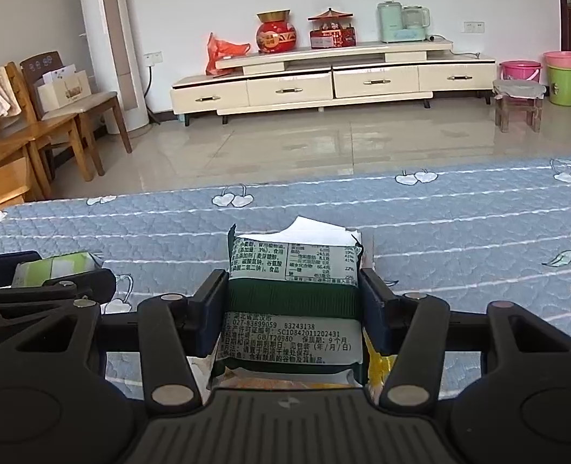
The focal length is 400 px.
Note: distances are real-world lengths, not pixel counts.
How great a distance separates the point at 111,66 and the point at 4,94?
901mm

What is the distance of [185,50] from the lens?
101.32 inches

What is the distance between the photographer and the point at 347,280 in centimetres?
12.1

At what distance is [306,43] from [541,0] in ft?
5.739

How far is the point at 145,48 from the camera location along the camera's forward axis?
8.478 feet

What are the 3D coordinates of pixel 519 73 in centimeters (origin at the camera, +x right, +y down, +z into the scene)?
(152.3, -99.4, 214.6)

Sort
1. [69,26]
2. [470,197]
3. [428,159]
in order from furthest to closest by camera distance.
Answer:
[69,26]
[428,159]
[470,197]

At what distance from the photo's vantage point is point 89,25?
7.399ft

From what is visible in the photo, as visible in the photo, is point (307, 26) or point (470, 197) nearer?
point (470, 197)

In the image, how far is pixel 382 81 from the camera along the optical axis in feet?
7.645

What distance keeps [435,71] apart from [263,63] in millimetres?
1107

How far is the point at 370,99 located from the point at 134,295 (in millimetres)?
2322

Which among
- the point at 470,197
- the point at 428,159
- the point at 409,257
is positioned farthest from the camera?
the point at 428,159

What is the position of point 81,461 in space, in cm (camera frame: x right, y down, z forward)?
(-3.0, 3.4, 4.6)

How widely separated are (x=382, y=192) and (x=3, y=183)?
3.615 feet

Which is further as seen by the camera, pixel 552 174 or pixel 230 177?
pixel 230 177

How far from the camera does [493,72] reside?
2225 millimetres

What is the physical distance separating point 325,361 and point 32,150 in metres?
1.916

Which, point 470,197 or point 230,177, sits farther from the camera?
point 230,177

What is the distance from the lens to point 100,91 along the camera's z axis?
2.492 m

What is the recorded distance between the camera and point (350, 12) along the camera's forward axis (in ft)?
7.592

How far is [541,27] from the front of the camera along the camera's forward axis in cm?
214.2

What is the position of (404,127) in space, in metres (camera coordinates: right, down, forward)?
(0.667, -0.578, 2.130)
